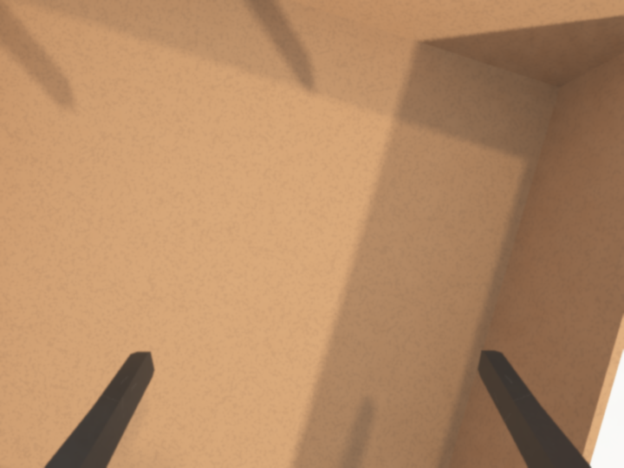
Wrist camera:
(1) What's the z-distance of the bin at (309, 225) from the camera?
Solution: About 15.8 centimeters from the camera.
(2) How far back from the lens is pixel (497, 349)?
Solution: The camera is 15.1 centimeters from pixel (497, 349).
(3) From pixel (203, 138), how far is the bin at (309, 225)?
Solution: Roughly 5.4 centimeters.
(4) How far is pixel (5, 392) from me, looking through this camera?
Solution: Roughly 15.3 centimeters.
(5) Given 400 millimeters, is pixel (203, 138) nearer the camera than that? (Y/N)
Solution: Y
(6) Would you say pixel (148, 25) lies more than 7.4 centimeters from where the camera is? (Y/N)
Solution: Y
